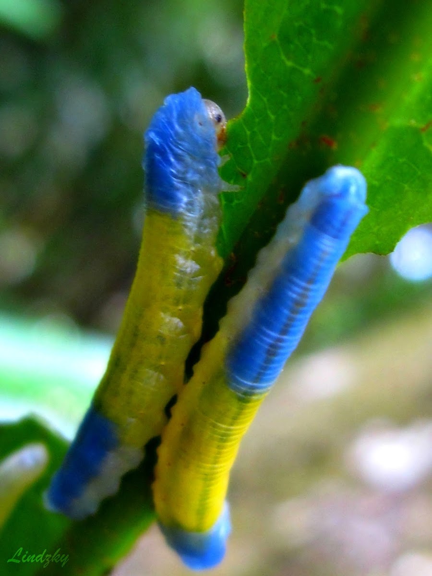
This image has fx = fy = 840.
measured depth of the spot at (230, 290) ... 3.7 cm.
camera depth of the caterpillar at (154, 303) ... 3.9 cm.
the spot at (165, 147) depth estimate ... 3.9 cm.
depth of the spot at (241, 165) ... 3.6 cm.
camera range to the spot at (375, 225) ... 3.7 cm.
